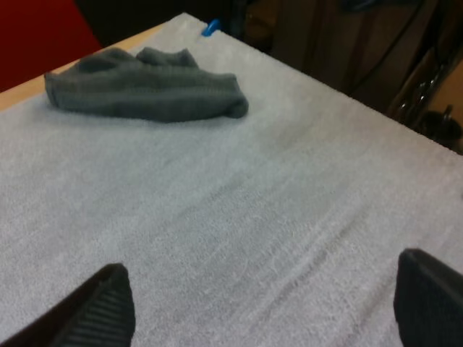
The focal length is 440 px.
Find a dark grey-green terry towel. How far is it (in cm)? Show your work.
Location: (158, 86)
Opposite edges: (45, 80), (239, 88)
Span in the image = √((239 − 45)² + (88 − 80)²) = 194 px
Physical span ≈ 25.7 cm
Distance = focal length × physical span / span in the image = 440 × 25.7 / 194 = 58.3 cm
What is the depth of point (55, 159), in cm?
52.5
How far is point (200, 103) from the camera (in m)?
0.604
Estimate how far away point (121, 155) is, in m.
0.544
